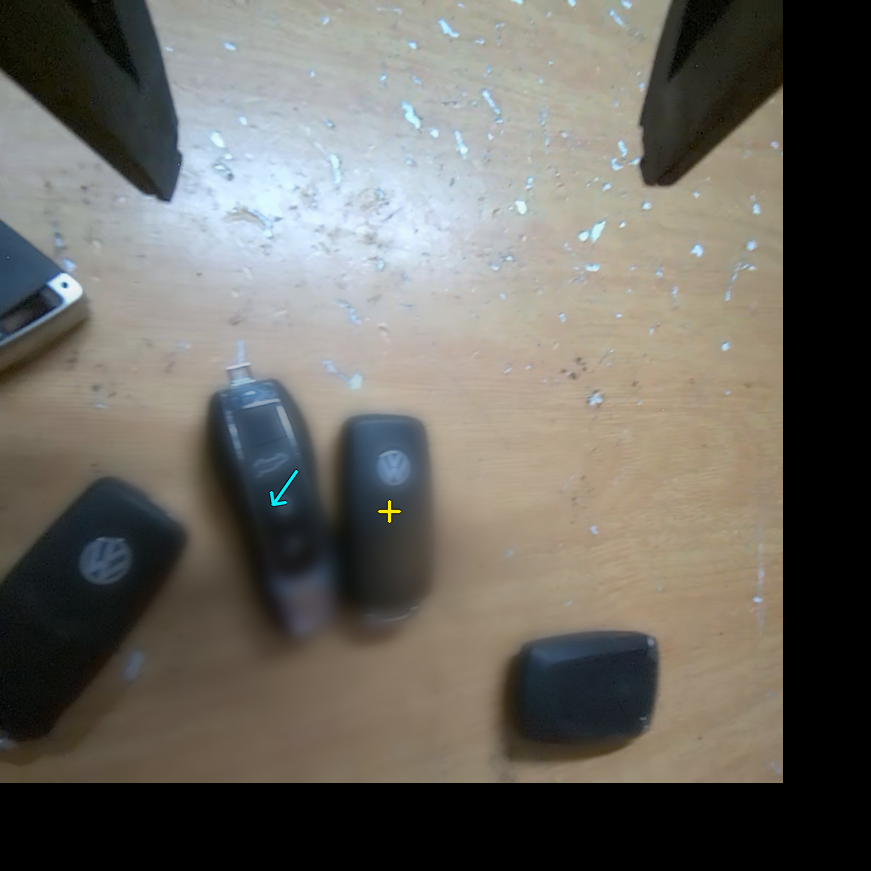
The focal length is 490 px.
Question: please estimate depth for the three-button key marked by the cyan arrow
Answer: ~152mm

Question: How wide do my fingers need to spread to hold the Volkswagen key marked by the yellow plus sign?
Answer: ~34mm

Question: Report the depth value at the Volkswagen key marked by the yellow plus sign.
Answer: ~170mm

